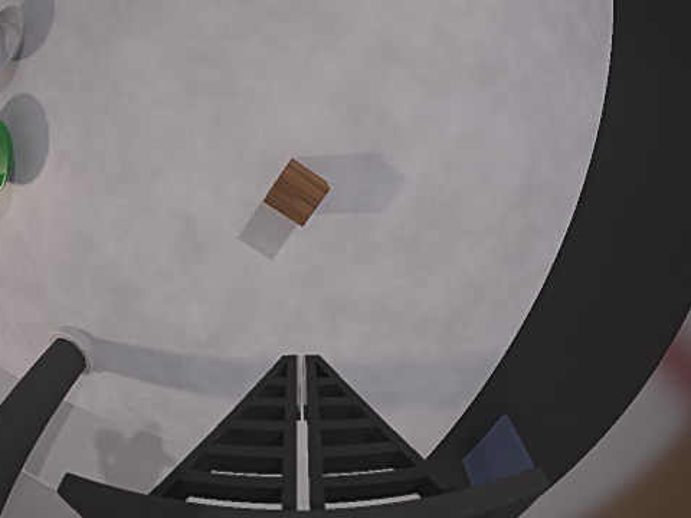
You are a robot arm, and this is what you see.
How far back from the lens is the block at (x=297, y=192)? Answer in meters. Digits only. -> 0.280
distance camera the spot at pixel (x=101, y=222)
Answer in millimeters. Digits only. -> 304
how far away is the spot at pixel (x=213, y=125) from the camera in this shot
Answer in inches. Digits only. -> 11.2
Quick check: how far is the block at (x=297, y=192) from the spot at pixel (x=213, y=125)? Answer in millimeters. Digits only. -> 114
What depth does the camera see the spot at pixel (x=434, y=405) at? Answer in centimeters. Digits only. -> 48.0
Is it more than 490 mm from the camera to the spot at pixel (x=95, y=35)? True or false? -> false
